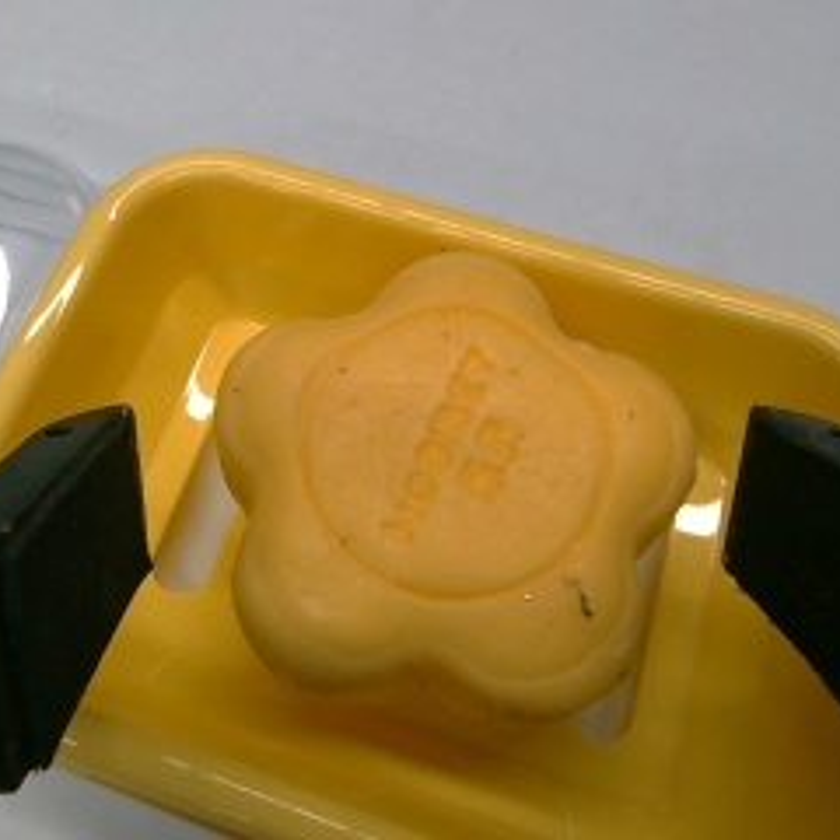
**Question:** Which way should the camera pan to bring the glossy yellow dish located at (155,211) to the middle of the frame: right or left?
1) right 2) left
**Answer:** 2

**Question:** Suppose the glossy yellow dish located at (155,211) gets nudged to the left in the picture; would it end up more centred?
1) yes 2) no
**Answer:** 2

